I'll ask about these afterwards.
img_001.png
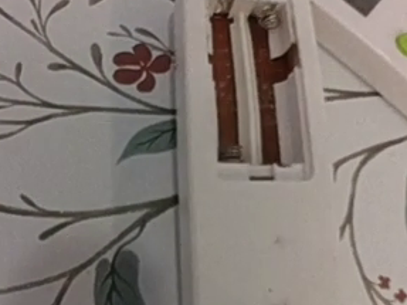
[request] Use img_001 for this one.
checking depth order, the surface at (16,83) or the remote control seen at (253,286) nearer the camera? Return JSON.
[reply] {"estimate": "remote control seen at (253,286)"}
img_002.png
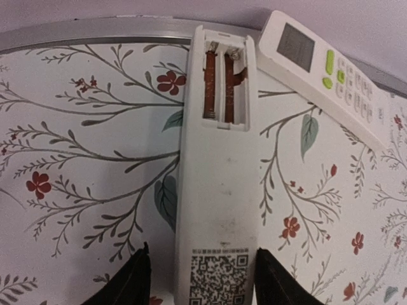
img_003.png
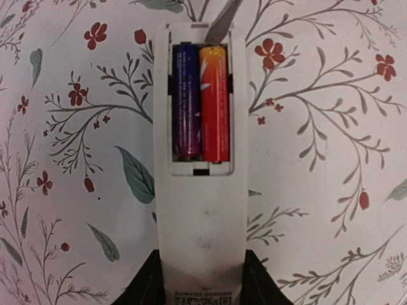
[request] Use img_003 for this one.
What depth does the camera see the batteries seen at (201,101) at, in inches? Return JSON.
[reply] {"estimate_in": 3.1}
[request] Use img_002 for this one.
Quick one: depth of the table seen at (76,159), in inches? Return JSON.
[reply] {"estimate_in": 3.9}
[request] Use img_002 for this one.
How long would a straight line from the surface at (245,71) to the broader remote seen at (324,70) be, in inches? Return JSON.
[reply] {"estimate_in": 2.7}
